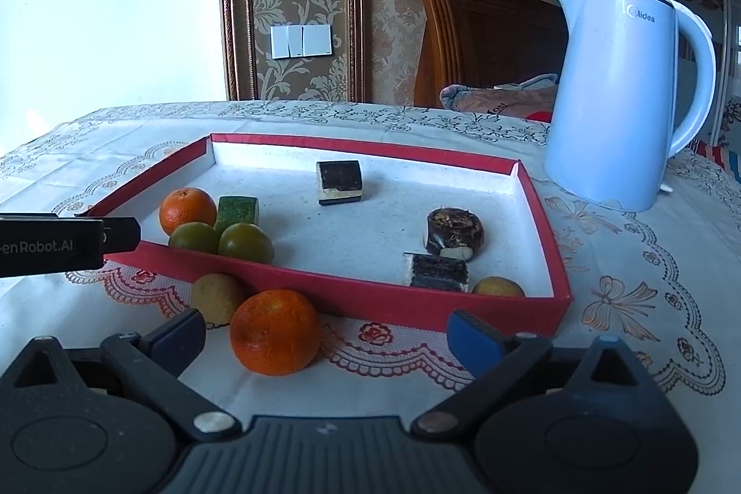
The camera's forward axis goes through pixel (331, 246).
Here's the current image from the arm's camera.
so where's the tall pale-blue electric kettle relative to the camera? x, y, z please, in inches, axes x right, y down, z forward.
[11.2, -3.3, 11.4]
